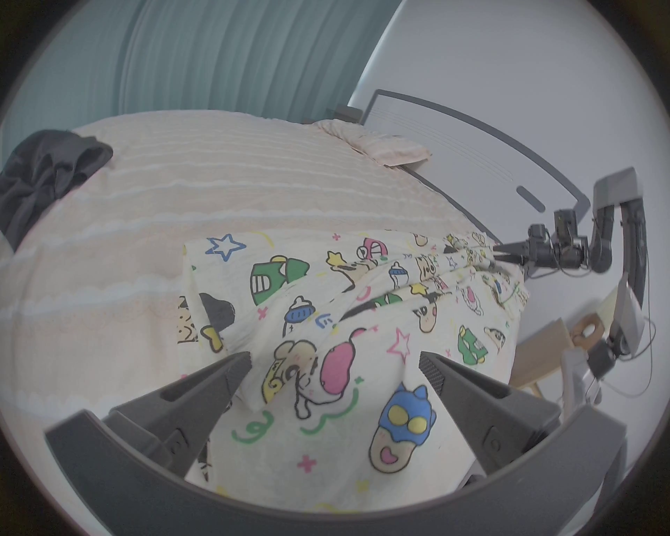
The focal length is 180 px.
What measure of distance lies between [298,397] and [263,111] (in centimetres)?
162.8

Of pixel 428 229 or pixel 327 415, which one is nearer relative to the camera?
pixel 327 415

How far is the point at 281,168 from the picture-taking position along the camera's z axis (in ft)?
0.988

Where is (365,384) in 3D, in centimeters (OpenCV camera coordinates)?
(1.8, 6.7, 9.3)

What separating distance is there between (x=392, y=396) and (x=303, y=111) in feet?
5.926

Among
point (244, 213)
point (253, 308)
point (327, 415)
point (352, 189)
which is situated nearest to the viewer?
point (327, 415)

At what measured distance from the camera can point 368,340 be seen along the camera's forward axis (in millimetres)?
109

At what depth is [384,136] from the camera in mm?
831

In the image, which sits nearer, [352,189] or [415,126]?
[352,189]

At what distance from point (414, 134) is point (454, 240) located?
93.8 cm

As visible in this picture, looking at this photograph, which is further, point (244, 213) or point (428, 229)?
point (428, 229)

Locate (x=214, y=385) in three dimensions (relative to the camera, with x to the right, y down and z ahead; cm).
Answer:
(-4.9, 4.8, 5.7)

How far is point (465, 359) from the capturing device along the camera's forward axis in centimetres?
13.6

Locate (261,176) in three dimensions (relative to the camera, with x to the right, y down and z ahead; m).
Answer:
(-0.114, -0.144, 0.252)

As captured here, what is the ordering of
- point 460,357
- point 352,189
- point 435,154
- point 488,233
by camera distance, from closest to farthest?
point 460,357, point 352,189, point 488,233, point 435,154

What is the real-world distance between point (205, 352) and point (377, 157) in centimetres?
87.4

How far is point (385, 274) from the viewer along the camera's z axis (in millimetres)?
159

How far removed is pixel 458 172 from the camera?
0.743 meters

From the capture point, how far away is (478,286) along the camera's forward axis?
0.759ft

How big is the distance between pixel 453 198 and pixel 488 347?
35.50 inches

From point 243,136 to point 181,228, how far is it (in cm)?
42.9

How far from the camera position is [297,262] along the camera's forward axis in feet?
0.460

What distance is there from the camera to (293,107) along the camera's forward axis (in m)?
1.124
